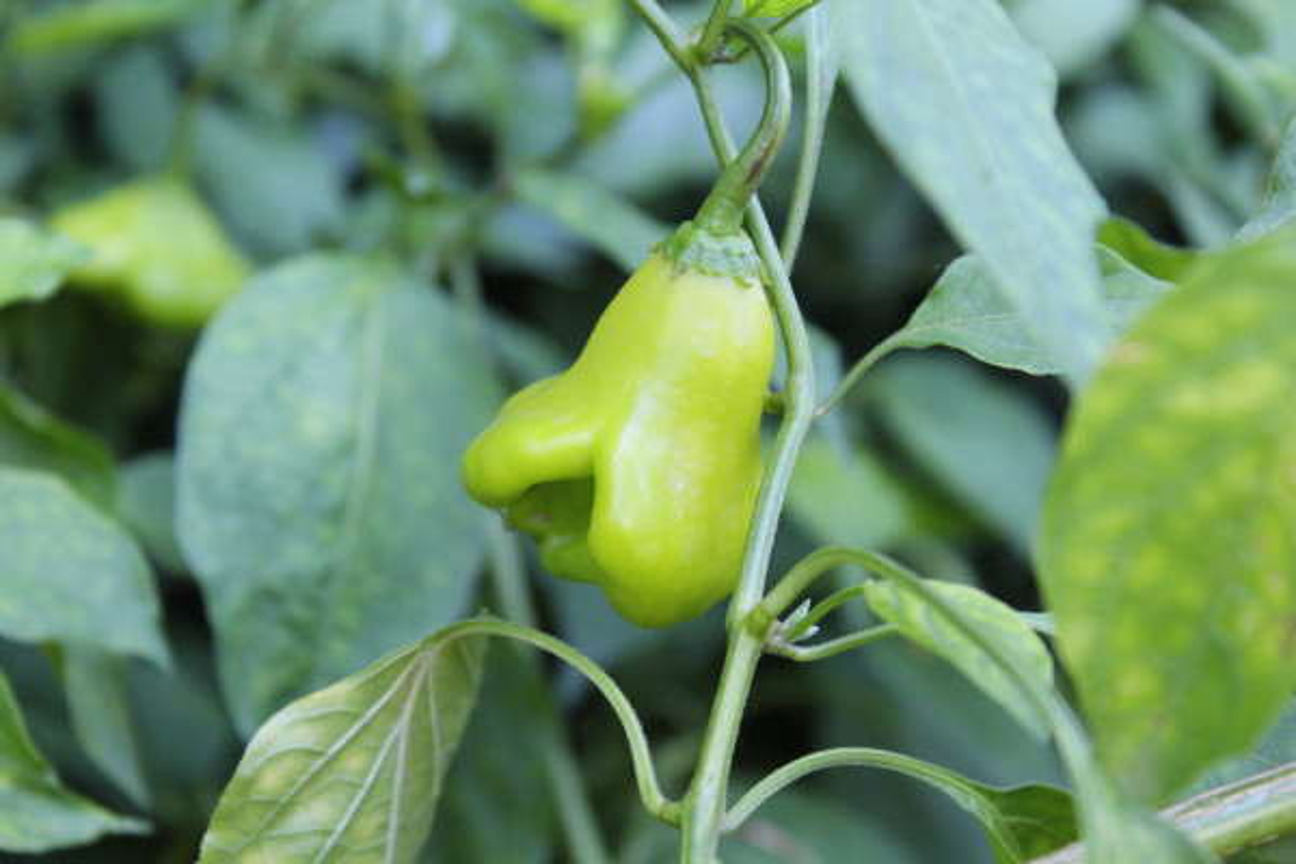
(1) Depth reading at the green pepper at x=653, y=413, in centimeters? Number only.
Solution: 28.4
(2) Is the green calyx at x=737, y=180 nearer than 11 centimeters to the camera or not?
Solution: no
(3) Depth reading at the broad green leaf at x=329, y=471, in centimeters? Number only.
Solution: 42.3
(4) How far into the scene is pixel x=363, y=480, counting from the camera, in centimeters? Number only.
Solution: 42.4
